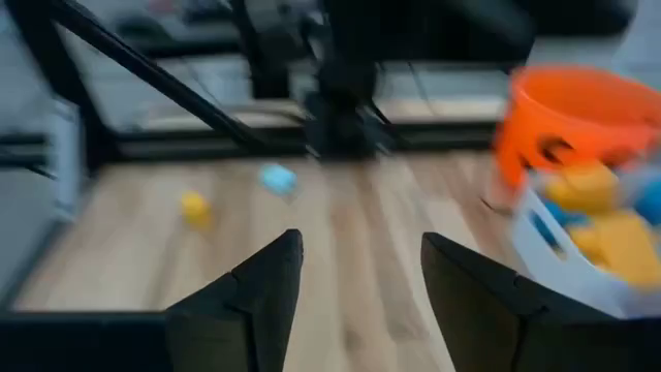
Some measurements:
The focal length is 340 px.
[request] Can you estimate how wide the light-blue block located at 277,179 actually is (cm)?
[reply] I'd say 5.2 cm.
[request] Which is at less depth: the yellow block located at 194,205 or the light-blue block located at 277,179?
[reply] The yellow block.
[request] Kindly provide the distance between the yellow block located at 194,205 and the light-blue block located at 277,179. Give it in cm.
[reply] That's roughly 11.3 cm.
